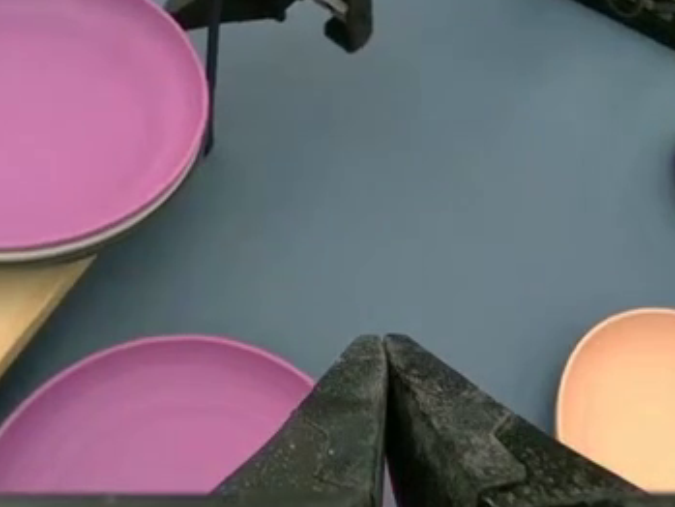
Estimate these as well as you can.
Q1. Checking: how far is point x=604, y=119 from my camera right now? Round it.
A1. Approx. 55 centimetres.

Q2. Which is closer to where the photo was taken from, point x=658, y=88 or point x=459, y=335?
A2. Point x=459, y=335.

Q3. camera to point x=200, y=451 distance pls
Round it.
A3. Approx. 32 centimetres.

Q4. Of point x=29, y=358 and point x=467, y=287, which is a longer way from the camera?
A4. Point x=467, y=287.

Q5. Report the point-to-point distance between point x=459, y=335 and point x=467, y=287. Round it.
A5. Approx. 4 centimetres.

